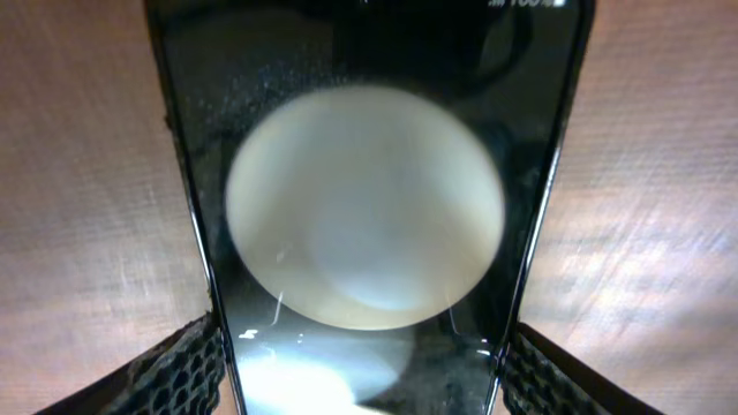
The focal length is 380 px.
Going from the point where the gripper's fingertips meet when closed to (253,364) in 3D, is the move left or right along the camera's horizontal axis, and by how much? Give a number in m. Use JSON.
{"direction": "left", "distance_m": 0.030}

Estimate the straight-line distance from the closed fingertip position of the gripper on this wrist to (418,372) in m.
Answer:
0.017

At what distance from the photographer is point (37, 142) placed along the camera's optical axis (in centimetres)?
8.0

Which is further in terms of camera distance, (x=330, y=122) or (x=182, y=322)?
(x=182, y=322)

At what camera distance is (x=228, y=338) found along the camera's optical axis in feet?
0.319

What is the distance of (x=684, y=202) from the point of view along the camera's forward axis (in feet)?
0.260

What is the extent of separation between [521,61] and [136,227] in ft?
0.300

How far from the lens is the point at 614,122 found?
0.073m

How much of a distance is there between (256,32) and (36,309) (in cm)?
9.9

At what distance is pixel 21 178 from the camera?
84mm

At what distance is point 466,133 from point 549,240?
0.109 ft

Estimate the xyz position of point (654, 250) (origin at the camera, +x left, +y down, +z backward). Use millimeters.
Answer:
(-65, 10, -85)

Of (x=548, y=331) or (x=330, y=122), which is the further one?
(x=548, y=331)

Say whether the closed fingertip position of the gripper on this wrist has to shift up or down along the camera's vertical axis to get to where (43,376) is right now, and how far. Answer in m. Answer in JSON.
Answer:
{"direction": "down", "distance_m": 0.018}

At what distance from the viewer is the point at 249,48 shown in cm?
6.9

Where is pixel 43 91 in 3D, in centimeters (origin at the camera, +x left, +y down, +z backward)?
(6.7, -2.4, -7.6)

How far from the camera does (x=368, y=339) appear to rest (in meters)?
0.094

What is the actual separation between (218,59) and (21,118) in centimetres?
4.7

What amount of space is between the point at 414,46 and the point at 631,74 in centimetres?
4.1

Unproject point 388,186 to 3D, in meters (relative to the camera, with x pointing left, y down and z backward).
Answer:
(-0.004, -0.005, -0.077)

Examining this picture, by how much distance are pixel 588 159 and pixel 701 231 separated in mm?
33

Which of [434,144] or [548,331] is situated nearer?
[434,144]

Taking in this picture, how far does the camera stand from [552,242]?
0.085 metres

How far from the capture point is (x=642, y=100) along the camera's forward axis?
0.071 metres

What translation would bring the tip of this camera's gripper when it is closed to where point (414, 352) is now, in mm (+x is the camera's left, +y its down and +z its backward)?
(-12, 3, 0)
